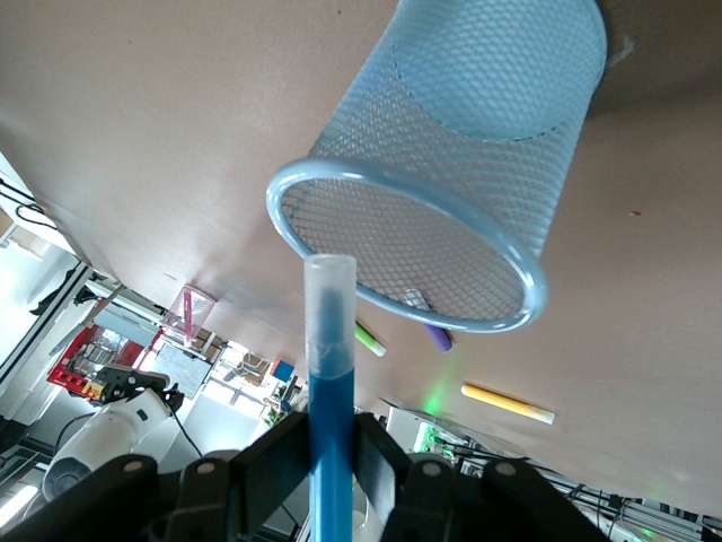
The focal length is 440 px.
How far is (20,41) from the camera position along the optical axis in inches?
12.57

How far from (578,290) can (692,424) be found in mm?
242

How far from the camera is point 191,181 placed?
1.359 ft

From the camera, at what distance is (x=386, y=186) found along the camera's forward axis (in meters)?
0.097

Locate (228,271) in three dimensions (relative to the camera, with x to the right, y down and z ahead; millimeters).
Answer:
(-212, -2, 683)

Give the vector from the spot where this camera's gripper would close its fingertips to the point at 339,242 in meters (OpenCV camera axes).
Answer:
(0.001, -0.072, 0.006)

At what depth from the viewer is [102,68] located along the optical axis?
301mm

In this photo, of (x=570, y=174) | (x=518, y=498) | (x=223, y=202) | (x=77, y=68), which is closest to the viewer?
(x=518, y=498)

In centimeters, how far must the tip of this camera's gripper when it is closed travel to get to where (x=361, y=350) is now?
61.7

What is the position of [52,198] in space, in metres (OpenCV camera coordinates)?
(-0.562, -0.135, 0.780)

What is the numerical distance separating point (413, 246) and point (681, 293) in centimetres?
17.5

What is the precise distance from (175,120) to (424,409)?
931mm

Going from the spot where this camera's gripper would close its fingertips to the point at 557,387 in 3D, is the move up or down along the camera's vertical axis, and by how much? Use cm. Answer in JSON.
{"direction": "down", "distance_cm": 6.9}

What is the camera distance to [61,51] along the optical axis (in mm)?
305

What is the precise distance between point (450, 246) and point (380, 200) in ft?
0.108

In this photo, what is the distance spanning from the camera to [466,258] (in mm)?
163

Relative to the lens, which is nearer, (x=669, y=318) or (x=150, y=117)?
(x=669, y=318)

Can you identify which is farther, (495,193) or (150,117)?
(150,117)

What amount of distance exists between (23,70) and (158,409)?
610 millimetres

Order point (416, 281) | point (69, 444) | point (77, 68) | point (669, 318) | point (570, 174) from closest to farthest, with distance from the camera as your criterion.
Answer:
point (416, 281) < point (570, 174) < point (669, 318) < point (77, 68) < point (69, 444)

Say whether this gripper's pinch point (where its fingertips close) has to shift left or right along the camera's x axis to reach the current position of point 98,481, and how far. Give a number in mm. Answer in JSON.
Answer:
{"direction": "left", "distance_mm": 49}

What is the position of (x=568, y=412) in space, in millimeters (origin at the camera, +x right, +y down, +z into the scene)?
(261, 179, 554)

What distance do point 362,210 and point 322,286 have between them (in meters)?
0.053

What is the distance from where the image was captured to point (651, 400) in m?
0.399

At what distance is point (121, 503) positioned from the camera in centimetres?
9.7

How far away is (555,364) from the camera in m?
0.424
